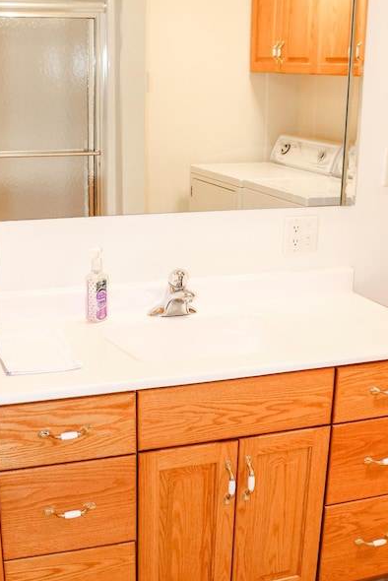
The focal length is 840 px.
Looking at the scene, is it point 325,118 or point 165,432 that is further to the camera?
point 325,118

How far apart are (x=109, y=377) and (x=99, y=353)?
0.57 feet

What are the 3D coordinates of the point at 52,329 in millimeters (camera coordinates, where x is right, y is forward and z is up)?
(-368, 2176, -101)

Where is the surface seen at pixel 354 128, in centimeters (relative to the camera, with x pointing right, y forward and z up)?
(47, 250, 47)

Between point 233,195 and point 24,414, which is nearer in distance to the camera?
point 24,414

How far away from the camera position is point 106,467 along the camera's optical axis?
6.34ft

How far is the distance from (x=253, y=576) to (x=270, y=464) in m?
0.32

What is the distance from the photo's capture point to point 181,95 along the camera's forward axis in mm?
2291

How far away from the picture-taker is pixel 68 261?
2.29 meters

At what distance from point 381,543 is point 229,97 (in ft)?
4.24

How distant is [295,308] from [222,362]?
51 cm

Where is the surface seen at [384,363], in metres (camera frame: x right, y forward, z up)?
(0.48, 2.13, -0.18)

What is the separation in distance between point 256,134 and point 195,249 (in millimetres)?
369

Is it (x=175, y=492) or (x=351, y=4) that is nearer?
(x=175, y=492)

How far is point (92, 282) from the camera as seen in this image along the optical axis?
221 cm

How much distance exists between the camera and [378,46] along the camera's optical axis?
2480mm

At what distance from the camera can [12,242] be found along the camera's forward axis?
222 cm

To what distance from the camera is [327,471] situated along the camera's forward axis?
7.11ft

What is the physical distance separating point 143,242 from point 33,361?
0.57 meters

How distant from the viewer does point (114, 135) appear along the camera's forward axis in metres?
2.23

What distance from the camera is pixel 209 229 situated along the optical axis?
2431mm
